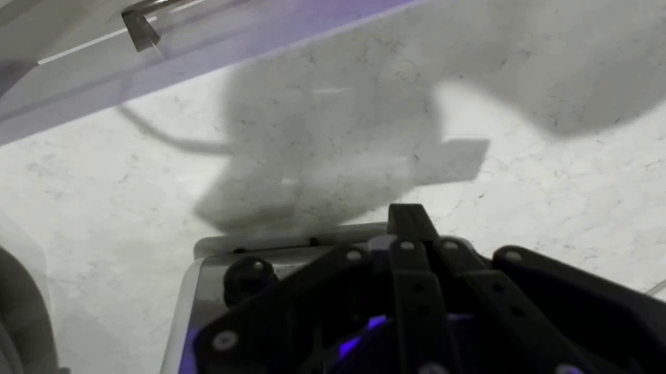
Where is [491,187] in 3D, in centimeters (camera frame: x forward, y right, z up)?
(24.0, 9.8, 0.0)

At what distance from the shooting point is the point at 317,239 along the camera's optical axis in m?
0.259

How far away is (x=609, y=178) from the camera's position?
245mm

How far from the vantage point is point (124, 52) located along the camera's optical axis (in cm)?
32.3

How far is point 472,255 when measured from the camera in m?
0.122

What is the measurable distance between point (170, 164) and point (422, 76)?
0.451 ft

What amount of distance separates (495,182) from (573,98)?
62mm

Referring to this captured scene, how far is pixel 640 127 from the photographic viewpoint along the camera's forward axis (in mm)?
219

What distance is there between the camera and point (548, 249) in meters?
0.293

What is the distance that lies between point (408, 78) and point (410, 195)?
0.264 ft

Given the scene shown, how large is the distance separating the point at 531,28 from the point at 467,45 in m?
0.029

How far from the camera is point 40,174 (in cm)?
20.0

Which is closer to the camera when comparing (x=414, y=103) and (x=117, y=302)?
(x=414, y=103)

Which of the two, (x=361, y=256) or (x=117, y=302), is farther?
(x=117, y=302)

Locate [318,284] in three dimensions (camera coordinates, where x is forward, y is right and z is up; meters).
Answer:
(0.105, -0.005, -0.027)

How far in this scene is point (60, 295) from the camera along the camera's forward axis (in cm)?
27.5

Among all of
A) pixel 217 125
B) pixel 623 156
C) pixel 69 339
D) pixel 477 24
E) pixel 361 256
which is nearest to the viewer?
pixel 361 256

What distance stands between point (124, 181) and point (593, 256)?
340 mm

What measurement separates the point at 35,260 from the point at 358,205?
0.211 m

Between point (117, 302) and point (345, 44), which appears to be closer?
point (345, 44)

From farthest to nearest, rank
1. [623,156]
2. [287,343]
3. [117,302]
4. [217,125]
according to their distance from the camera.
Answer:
1. [117,302]
2. [623,156]
3. [217,125]
4. [287,343]

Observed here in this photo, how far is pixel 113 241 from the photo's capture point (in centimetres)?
24.1

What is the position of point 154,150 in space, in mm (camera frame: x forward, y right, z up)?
(197, -93, 19)
